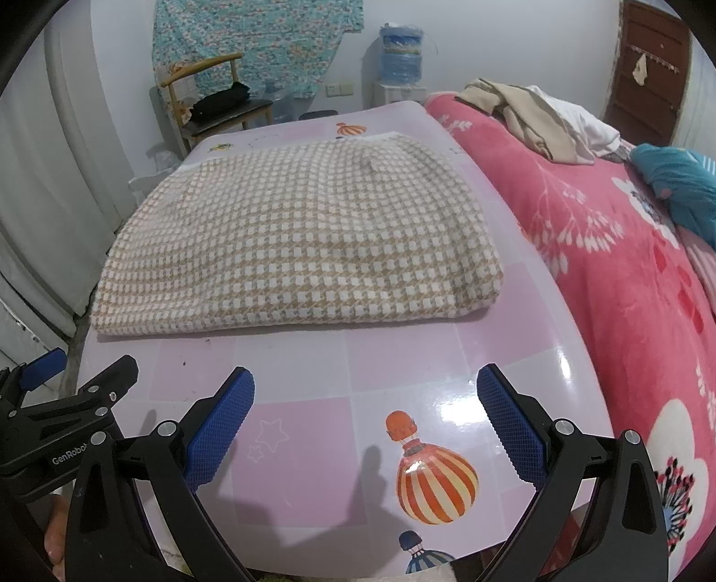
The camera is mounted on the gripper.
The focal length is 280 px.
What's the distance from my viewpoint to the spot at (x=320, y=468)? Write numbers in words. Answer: seven inches
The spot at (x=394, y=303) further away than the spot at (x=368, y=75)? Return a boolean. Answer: false
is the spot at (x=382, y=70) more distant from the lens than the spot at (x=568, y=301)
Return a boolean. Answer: true
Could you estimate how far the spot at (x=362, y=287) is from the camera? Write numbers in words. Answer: nine inches
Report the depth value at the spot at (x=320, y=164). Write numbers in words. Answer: twelve inches
